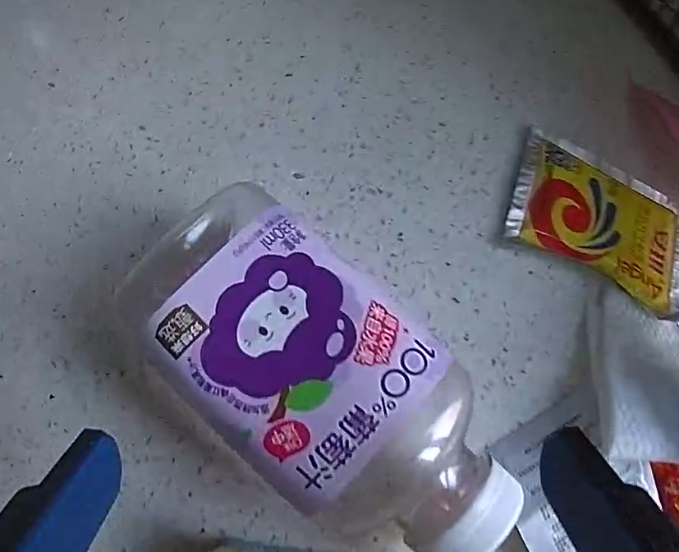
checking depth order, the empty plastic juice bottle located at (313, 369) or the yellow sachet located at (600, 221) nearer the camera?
empty plastic juice bottle
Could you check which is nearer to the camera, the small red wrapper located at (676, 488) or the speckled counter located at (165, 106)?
small red wrapper
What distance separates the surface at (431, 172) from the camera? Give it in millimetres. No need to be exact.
203
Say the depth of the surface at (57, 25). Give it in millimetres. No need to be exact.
215
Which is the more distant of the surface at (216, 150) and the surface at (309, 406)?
surface at (216, 150)
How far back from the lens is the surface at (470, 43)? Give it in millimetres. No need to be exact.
232
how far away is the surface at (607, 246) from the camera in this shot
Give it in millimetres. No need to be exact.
195
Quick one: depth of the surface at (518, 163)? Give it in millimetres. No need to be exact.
210
